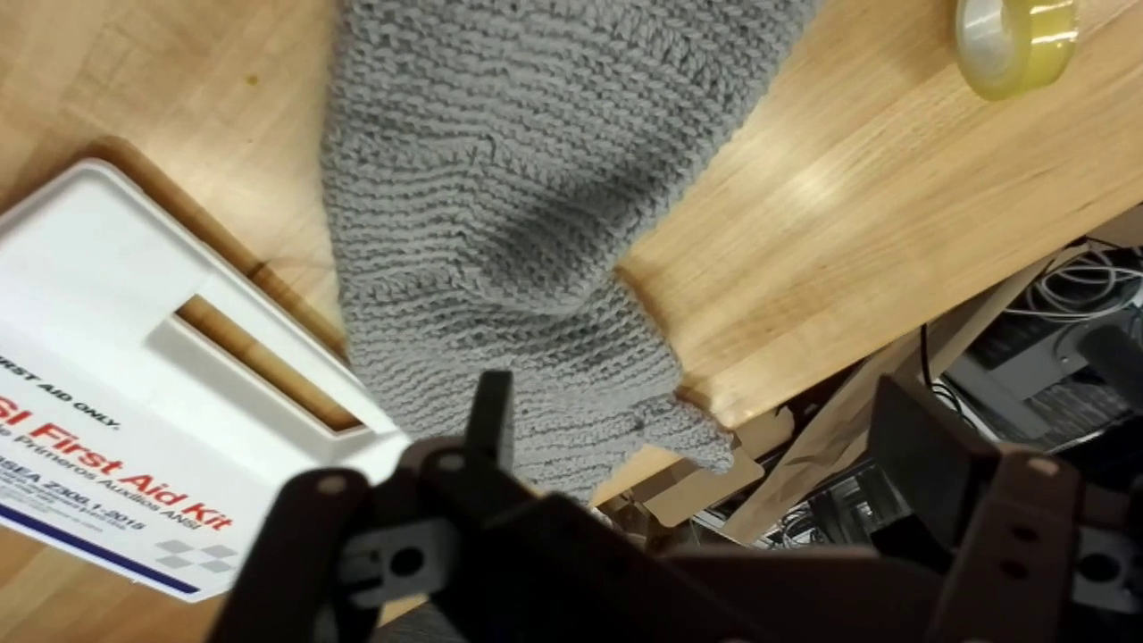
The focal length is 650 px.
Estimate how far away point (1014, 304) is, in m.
1.629
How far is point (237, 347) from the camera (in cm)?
29.6
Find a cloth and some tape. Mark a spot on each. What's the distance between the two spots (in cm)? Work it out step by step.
Cloth: at (526, 187), depth ~ 25.2 cm
Tape: at (1023, 49), depth ~ 19.7 cm
Offset in the image plane ~ 15.6 cm
Depth offset = 25.2 - 19.7 = 5.5 cm
Straight-line distance = sqrt(offset in the image plane**2 + depth offset**2) = sqrt(15.6**2 + 5.5**2) = 16.5 cm
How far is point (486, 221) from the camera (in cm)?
26.2
